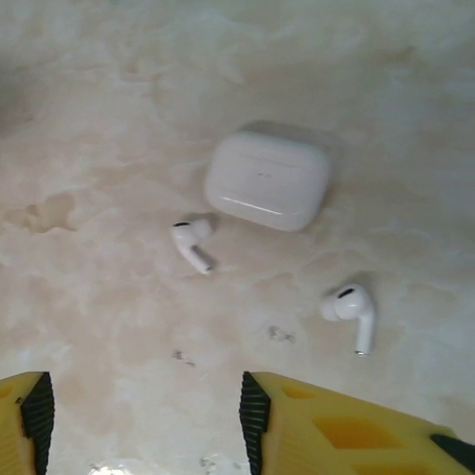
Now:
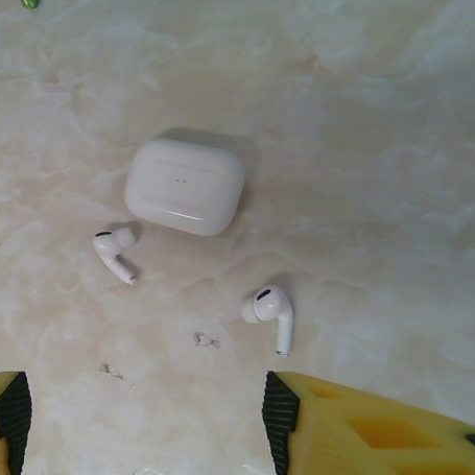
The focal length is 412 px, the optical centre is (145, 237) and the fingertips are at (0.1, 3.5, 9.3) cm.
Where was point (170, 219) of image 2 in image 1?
[250, 213]
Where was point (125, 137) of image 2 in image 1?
[206, 129]
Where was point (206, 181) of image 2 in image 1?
[289, 176]
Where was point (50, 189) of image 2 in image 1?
[128, 178]
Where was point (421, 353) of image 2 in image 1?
out of view
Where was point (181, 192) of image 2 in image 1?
[262, 186]
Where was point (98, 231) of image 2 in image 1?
[176, 221]
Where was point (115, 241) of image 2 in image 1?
[192, 232]
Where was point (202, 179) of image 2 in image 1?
[285, 173]
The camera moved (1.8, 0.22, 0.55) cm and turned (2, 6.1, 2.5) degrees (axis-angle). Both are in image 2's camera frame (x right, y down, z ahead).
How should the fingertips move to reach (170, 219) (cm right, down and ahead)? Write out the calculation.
In image 1: (250, 213)
Lens distortion: small
Corrected for the turn = (250, 213) rotated by (-2, -6.1, -2.5) degrees = (203, 224)
Shift in x = 203 − 170 = 33 px
Pixels from centre = 203 − 145 = 58 px
Depth = (focal length × move right − pixels from centre × move ahead) ÷ shift = (412 × 1.8 − 58 × 0.55) ÷ 33 = (741.6 − 31.9) ÷ 33 = 709.7 ÷ 33 = 21.5 cm
Right of the camera = (x − centre x) × depth ÷ focal length = (170 − 145) × 21.5 ÷ 412 = 1.3 cm
Down from the camera = (y − centre y) × depth ÷ focal length = (219 − 237) × 21.5 ÷ 412 = -0.9 cm
Offset = (right, down, depth) − fingertips = (1.3, -0.9, 21.5) − (0.1, 3.5, 9.3) = (1.2, -4.4, 12.2) cm
If I closed now, would that point be between the fingertips? no
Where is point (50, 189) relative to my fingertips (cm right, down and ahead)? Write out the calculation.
In image 1: (128, 178)
Lens distortion: small
Corrected for the turn = (128, 178) rotated by (-2, -6.1, -2.5) degrees = (82, 194)
Shift in x = 82 − 50 = 32 px
Pixels from centre = 82 − 145 = -63 px
Depth = (focal length × move right − pixels from centre × move ahead) ÷ shift = (412 × 1.8 − (-63) × 0.55) ÷ 32 = (741.6 − (-34.65)) ÷ 32 = 776.25 ÷ 32 = 24.3 cm
Right of the camera = (x − centre x) × depth ÷ focal length = (50 − 145) × 24.3 ÷ 412 = -5.6 cm
Down from the camera = (y − centre y) × depth ÷ focal length = (189 − 237) × 24.3 ÷ 412 = -2.8 cm
Offset = (right, down, depth) − fingertips = (-5.6, -2.8, 24.3) − (0.1, 3.5, 9.3) = (-5.7, -6.3, 15.0) cm
If I closed now, would that point be between the fingertips? no
